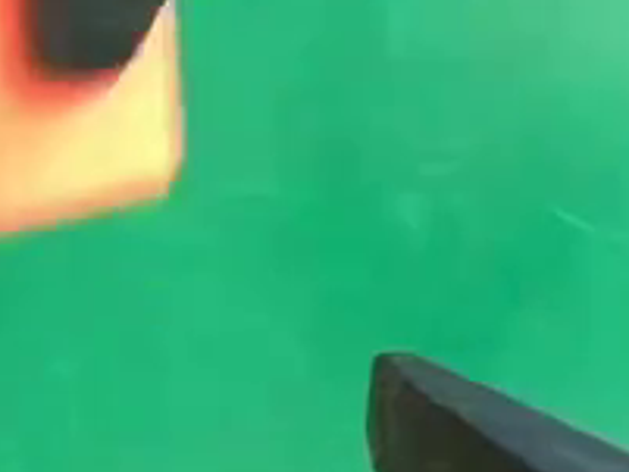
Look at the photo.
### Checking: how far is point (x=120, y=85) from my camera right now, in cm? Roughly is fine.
11 cm

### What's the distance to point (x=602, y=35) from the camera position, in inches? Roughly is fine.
9 in

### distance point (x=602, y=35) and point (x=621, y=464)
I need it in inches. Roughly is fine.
7 in

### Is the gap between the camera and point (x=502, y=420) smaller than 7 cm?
Nope

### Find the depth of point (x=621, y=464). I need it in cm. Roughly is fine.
9 cm

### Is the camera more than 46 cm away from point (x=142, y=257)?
Nope

